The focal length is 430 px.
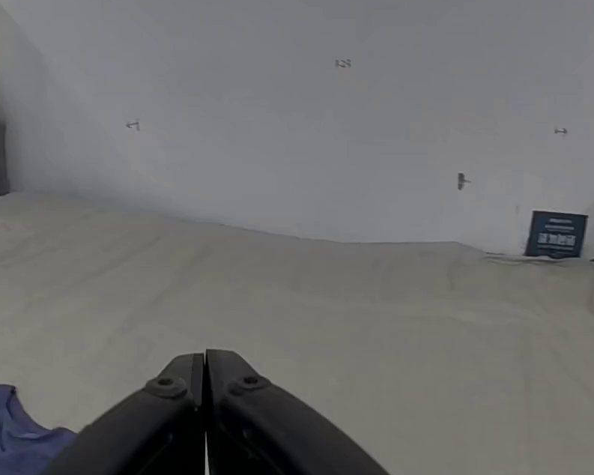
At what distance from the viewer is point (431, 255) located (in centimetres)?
104.7

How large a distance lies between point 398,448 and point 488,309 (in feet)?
1.338

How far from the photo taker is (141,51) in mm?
1152

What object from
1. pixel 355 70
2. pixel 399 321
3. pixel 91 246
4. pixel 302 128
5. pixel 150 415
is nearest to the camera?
pixel 150 415

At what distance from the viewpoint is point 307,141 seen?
1.146 metres

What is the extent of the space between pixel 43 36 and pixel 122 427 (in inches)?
62.94

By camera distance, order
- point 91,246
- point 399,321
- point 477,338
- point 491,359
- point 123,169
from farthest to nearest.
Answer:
point 123,169
point 91,246
point 399,321
point 477,338
point 491,359

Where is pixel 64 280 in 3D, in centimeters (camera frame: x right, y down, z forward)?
(-44.5, 9.6, 74.1)

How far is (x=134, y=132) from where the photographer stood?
4.077 feet

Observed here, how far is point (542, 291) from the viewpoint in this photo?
2.780ft

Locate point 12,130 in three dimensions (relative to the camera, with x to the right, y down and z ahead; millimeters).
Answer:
(-1093, -391, 1352)

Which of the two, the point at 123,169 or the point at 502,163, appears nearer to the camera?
the point at 502,163

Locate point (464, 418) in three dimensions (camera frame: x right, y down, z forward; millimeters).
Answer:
(221, 235, 506)

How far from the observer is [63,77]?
1237 millimetres

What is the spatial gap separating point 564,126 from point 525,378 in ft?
2.456

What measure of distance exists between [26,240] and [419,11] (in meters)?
1.161

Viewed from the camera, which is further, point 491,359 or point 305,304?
point 305,304

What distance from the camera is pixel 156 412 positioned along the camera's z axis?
7.8cm

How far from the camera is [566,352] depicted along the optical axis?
24.41 inches

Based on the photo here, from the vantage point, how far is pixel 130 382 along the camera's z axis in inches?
20.39

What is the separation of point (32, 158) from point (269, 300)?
3.849 ft

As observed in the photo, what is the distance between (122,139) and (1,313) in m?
0.809

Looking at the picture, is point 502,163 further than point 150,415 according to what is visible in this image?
Yes
